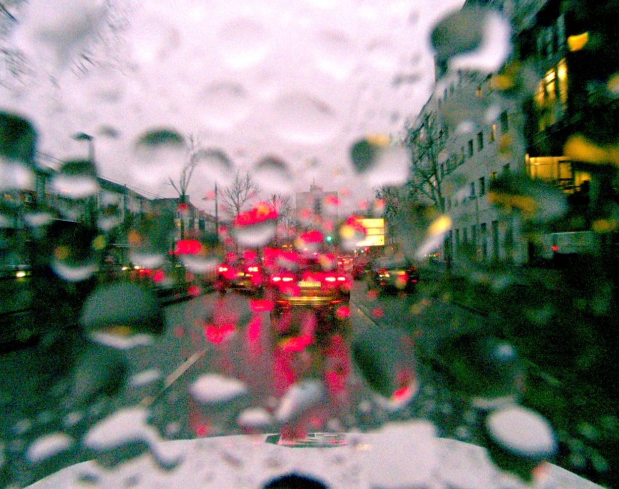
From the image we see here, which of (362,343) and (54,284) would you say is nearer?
(362,343)

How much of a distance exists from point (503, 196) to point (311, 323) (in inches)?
1043

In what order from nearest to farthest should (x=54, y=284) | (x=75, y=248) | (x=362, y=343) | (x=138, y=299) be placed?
(x=362, y=343)
(x=54, y=284)
(x=75, y=248)
(x=138, y=299)

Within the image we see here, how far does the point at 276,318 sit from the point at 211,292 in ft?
32.9

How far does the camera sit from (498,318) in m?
10.3

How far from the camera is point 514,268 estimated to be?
27.7m

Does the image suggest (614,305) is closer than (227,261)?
Yes

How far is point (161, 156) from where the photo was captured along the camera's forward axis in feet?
72.0

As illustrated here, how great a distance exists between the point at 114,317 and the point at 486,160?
31147 millimetres

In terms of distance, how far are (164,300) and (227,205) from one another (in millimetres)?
18548

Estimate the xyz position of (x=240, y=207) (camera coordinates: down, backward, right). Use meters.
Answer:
(-2.59, -34.49, -4.90)

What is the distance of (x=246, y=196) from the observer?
34.0 metres

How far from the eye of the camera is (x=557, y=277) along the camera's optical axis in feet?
61.0

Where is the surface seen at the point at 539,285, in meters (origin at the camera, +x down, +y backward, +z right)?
(1.25, -15.31, 7.13)

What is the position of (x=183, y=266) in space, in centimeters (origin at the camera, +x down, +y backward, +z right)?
(89, -2031, -525)

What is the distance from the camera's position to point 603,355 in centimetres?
596

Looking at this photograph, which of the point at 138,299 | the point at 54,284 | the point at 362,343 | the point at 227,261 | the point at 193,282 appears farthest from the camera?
the point at 193,282

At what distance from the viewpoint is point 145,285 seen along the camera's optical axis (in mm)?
15246

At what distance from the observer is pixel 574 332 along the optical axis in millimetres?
7355

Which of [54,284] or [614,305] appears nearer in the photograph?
[614,305]

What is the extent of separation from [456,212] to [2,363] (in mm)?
43037

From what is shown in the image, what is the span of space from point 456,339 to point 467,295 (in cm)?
693

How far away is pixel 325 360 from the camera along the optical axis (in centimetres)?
1034
